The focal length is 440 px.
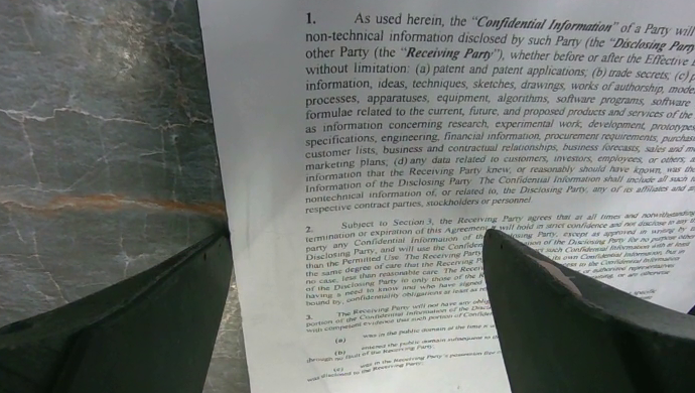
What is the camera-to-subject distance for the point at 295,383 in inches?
8.26

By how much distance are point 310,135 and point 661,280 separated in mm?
177

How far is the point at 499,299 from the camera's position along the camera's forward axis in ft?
0.42

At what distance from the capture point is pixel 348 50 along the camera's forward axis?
11.5 cm

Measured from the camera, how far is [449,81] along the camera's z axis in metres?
0.12

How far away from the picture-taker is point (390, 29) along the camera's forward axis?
0.371ft

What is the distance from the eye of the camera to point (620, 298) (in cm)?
8.7

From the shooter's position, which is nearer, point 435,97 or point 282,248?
point 435,97

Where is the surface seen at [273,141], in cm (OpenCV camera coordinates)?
(-2.2, -1.6, 12.9)

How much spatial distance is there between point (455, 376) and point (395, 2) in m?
0.19

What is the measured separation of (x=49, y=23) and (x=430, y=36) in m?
0.09

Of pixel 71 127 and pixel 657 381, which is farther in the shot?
pixel 71 127

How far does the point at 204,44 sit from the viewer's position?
0.11 metres

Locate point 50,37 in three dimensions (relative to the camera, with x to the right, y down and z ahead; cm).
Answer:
(-7.1, -3.8, 10.5)

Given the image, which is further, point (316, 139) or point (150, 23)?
point (316, 139)

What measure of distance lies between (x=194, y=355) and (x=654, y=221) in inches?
6.89

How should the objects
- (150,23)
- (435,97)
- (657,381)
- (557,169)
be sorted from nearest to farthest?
(657,381) < (150,23) < (435,97) < (557,169)

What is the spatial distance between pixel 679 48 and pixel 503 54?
0.06 meters

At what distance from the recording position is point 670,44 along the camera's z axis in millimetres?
124

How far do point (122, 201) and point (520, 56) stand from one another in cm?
12.7

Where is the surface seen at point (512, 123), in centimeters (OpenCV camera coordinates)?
(5.2, -2.3, 13.5)

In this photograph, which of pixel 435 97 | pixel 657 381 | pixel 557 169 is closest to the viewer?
pixel 657 381

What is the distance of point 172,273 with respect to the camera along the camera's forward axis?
105 mm
